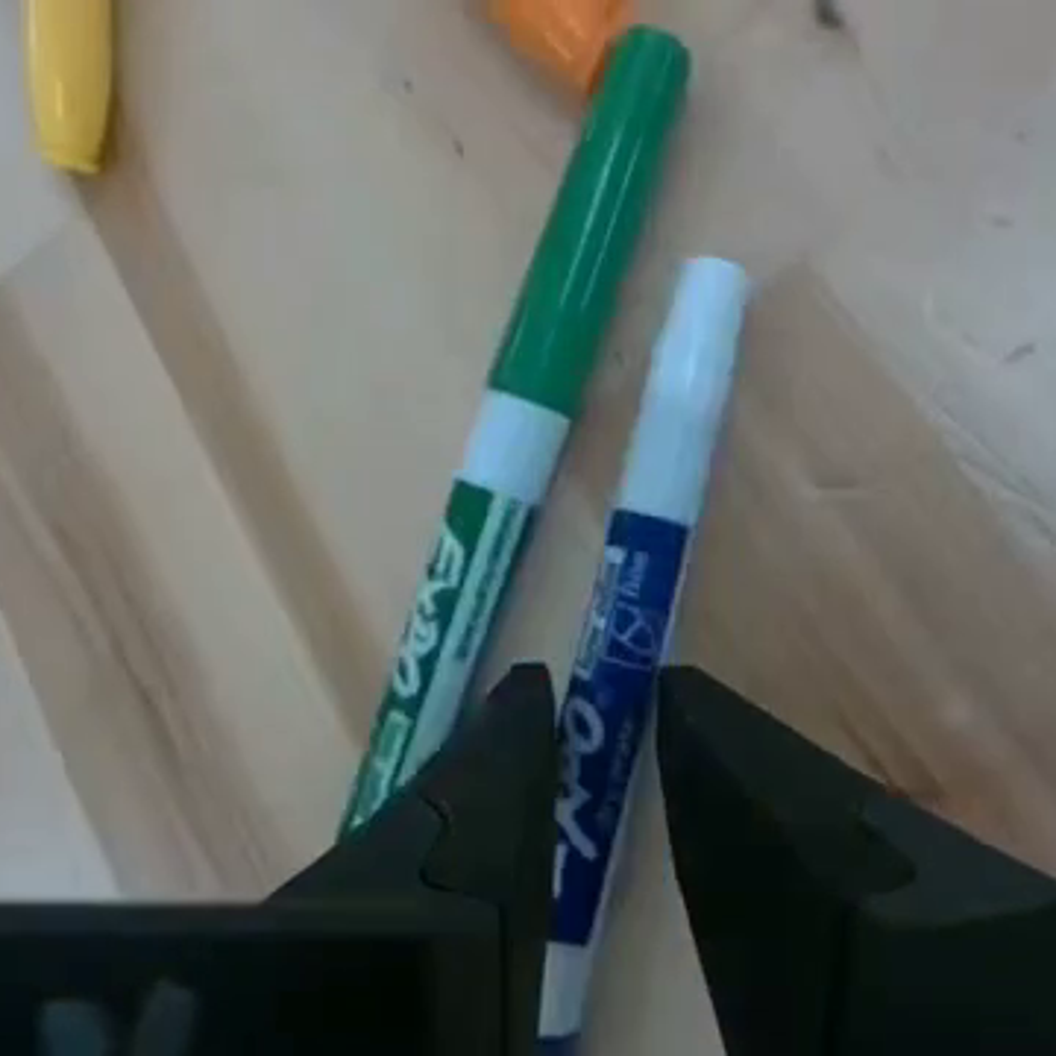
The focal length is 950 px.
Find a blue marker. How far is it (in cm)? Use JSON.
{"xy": [605, 717], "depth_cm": 10.7}
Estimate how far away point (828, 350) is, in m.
0.111
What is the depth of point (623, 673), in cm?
10.6
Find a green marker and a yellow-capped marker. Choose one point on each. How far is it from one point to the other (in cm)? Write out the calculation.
Green marker: pixel (599, 215), depth ≈ 11.2 cm
Yellow-capped marker: pixel (77, 48), depth ≈ 14.1 cm
Offset across the image ≈ 8.3 cm
Depth offset = 14.1 - 11.2 = 2.9 cm
Straight-line distance = sqrt(offset across the image^2 + depth offset^2) = sqrt(8.3^2 + 2.9^2) = 8.8 cm
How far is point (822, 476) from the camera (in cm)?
11.0
